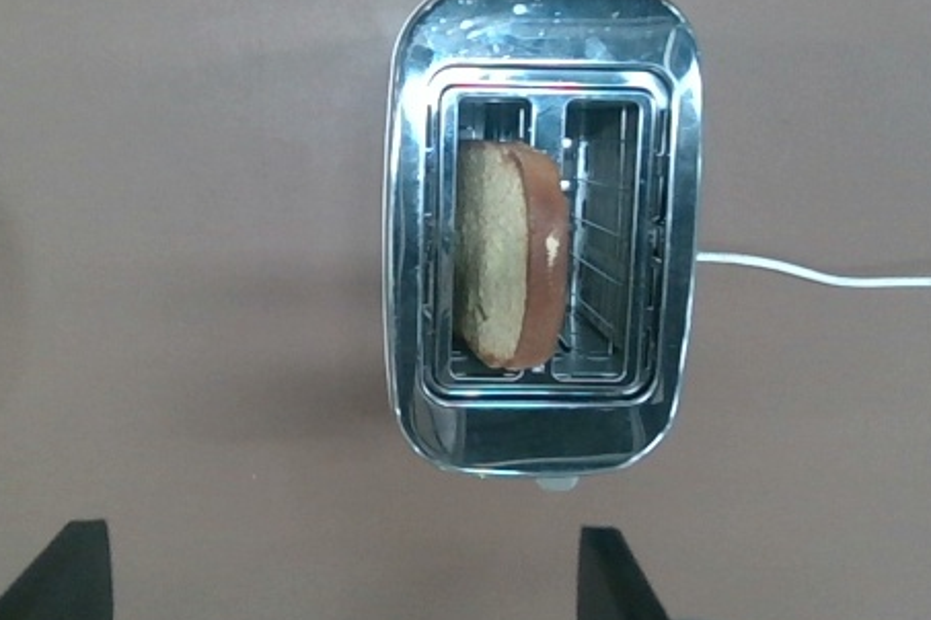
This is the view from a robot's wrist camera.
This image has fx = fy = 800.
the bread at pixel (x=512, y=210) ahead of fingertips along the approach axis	19.8 cm.
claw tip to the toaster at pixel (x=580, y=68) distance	27.4 cm.
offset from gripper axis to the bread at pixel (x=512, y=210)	Right by 6.0 cm, then up by 5.7 cm.
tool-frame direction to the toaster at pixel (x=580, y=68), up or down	Up.
